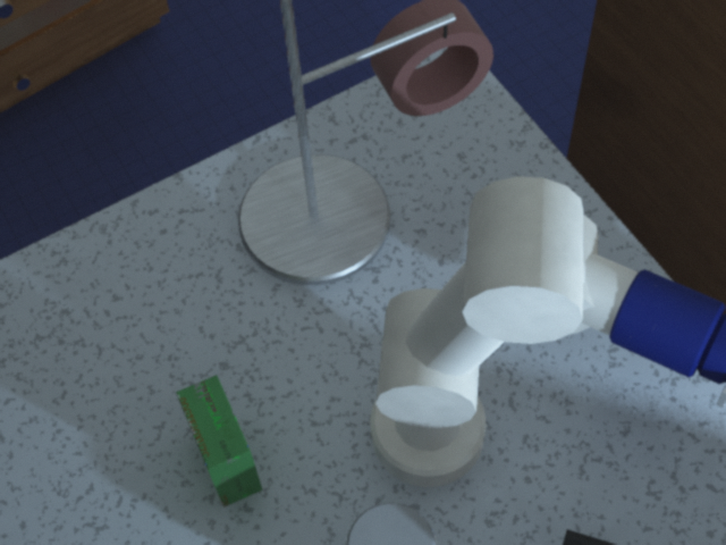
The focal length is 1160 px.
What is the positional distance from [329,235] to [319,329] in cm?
10.2

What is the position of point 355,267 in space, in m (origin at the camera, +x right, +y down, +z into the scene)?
(-0.007, -0.005, 1.156)

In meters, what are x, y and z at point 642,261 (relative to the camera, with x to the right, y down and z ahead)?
(0.281, -0.011, 1.162)

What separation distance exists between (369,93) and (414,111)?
18.0 centimetres

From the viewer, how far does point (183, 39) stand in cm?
215.2

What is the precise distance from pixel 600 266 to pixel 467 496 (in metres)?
0.238

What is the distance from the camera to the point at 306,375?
1110mm

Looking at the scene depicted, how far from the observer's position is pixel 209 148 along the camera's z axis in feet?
6.627

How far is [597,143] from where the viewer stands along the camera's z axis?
63.98 inches

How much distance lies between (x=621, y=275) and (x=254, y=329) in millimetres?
361

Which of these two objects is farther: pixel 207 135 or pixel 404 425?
pixel 207 135

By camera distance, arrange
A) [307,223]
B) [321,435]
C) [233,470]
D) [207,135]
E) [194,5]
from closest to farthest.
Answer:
1. [233,470]
2. [321,435]
3. [307,223]
4. [207,135]
5. [194,5]

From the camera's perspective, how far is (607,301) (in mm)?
997

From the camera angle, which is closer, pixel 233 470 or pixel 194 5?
pixel 233 470

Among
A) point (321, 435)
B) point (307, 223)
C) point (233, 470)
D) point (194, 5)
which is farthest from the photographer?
point (194, 5)

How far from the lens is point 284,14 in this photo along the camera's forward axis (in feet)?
3.060

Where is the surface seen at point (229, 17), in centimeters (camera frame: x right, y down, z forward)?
(-25.1, -47.9, 217.6)

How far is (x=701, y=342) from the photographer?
0.965 m

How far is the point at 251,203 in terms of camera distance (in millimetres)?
1198

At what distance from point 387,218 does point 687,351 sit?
348mm

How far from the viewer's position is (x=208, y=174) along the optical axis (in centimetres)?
123.6

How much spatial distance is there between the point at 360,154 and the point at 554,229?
50.3cm

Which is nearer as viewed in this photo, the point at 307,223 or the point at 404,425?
the point at 404,425
